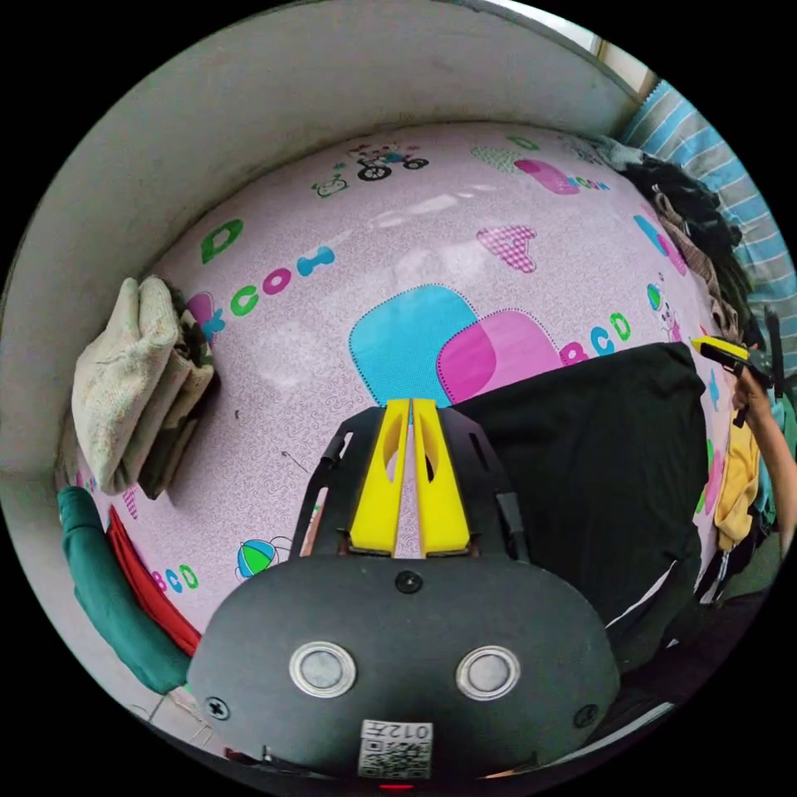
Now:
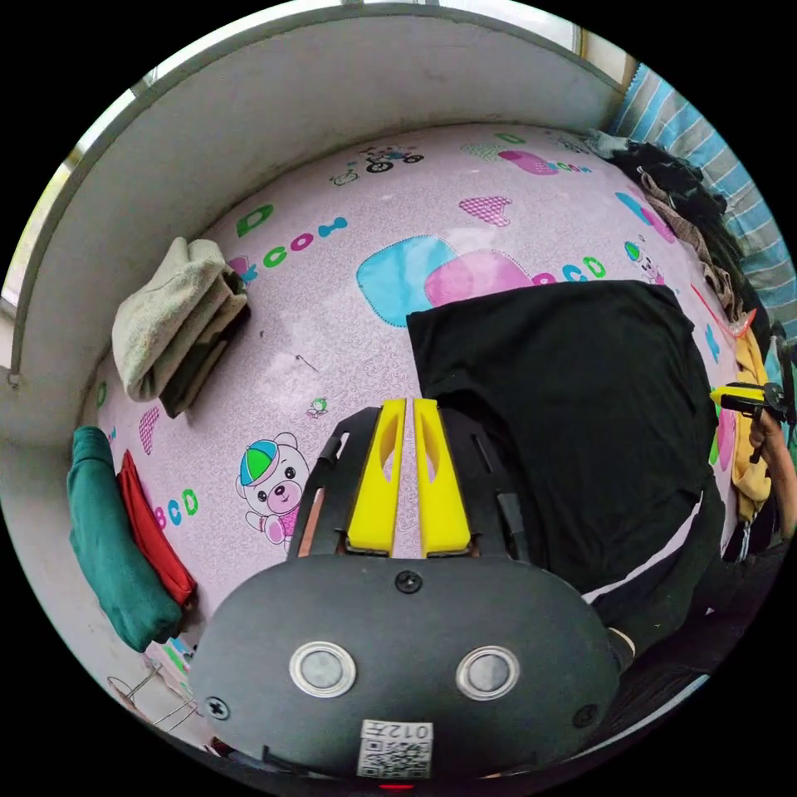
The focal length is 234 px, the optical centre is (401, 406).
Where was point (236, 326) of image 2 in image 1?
[205, 402]
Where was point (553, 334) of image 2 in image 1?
[576, 427]
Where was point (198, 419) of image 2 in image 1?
[182, 501]
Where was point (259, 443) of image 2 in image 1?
[254, 542]
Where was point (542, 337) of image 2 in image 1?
[565, 433]
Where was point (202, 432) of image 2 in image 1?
[188, 516]
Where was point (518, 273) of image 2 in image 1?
[546, 345]
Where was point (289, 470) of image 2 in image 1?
hidden
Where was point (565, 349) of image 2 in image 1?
[586, 442]
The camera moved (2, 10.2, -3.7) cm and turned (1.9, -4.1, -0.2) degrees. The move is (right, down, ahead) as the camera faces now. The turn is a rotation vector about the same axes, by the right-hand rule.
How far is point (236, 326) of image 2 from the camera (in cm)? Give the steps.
Same point in image 1: (205, 402)
Lens distortion: too large to triangulate
Depth by eye ~ 25.7 cm
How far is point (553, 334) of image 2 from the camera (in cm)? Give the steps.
Same point in image 1: (576, 427)
Lens distortion: too large to triangulate
Depth by eye ~ 21.0 cm
